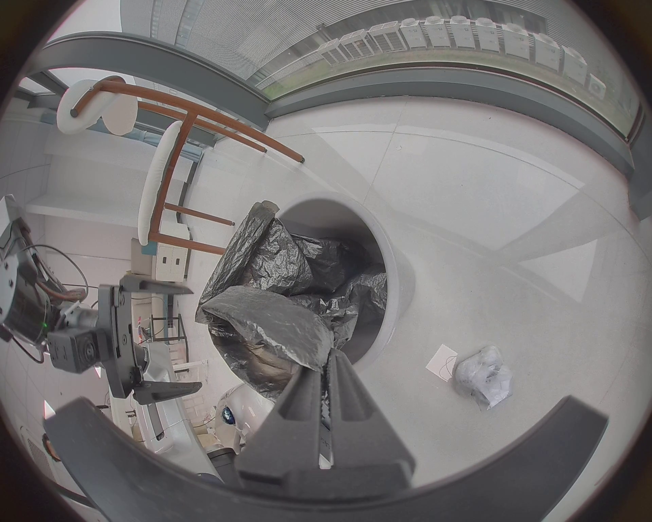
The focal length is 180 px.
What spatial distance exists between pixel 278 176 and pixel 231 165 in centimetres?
67.6

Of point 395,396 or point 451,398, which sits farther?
point 395,396

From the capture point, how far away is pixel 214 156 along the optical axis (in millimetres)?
1452

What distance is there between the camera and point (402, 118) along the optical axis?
1.166 ft

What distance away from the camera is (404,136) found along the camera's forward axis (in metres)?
0.353

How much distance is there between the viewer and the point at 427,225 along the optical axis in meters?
0.323

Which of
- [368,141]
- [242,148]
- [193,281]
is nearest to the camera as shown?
[368,141]

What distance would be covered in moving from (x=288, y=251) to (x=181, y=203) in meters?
3.249

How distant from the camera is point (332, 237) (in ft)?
0.894

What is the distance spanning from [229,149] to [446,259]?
1.564 m

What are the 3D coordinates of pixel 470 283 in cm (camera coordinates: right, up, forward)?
(26.2, -3.9, 26.4)

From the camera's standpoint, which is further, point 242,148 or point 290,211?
point 242,148

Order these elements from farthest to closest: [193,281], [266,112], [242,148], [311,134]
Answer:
1. [193,281]
2. [242,148]
3. [266,112]
4. [311,134]

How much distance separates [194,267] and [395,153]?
1881 millimetres

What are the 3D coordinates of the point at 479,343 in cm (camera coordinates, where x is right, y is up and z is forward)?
(27.8, -14.7, 23.9)

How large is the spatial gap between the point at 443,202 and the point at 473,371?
315 mm

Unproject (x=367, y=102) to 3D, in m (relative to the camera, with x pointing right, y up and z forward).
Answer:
(0.127, 0.492, 0.422)

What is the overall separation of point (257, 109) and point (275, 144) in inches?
19.23

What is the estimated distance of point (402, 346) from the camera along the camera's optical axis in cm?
33.1

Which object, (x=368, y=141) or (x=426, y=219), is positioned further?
(x=368, y=141)

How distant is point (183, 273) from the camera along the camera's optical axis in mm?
1681

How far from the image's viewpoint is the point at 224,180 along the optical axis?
1.066m

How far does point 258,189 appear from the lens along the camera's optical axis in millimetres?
735
